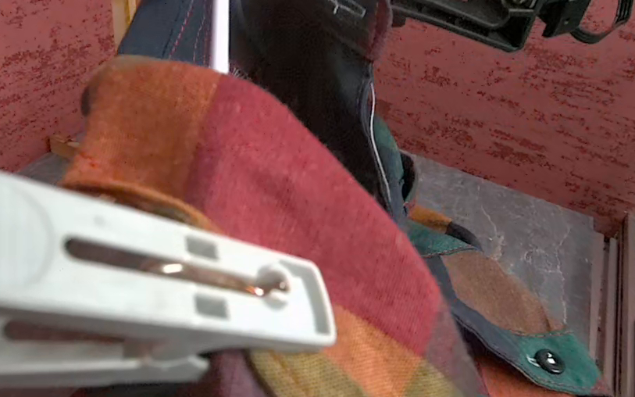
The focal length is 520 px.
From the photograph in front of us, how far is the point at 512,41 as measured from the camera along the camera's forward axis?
8.85 inches

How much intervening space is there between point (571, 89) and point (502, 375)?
674 mm

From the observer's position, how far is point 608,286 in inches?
27.75

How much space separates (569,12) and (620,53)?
0.59 meters

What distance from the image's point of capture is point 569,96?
780 millimetres

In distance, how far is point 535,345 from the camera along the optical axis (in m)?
0.21

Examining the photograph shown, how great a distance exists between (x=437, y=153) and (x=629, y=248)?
29.9 centimetres

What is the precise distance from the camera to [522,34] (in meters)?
0.22

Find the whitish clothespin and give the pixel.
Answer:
(83,298)

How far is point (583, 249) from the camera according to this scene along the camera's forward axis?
0.74 meters

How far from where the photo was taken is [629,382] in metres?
0.56

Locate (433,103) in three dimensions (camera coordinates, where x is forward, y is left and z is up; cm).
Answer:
(86.5, -17.8, 14.0)

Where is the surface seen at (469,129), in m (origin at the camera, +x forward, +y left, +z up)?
(0.861, -0.234, 0.100)

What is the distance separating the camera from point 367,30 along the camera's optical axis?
141 millimetres
